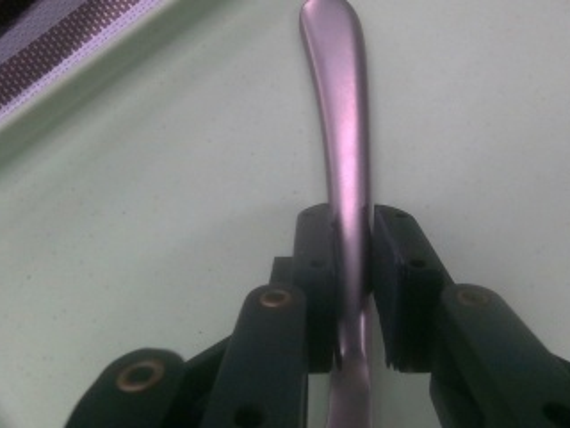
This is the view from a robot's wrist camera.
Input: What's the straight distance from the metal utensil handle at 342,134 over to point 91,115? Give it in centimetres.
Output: approx. 7.6 centimeters
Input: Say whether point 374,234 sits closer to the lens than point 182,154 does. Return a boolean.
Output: true
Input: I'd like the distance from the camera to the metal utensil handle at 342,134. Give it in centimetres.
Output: approx. 10.2 centimeters
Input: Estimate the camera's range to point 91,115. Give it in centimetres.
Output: approx. 12.1 centimeters
